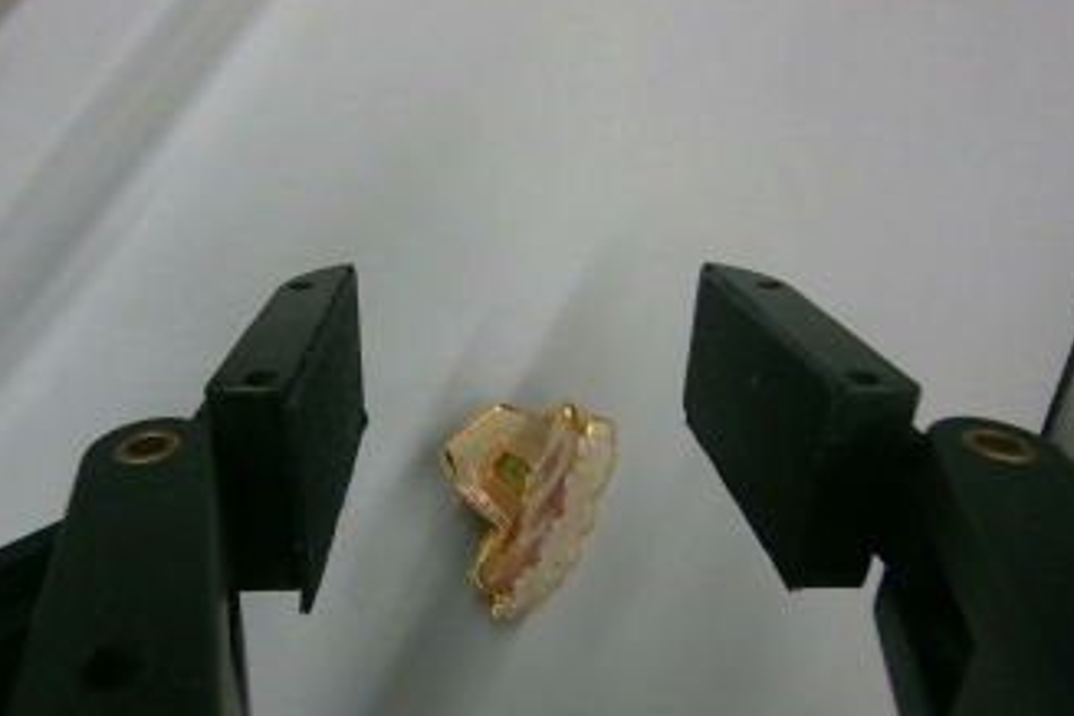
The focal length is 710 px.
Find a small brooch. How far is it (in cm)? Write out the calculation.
Pixel: (533, 504)
Opposite edges: (530, 412), (530, 609)
Size in the image = 609 - 412 = 197 px
True size: about 3.4 cm
Depth = focal length * true size / size in the image = 710 * 3.4 / 197 = 12.3 cm
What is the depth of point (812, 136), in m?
0.157
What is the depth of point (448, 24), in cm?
15.7
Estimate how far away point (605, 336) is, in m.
0.139
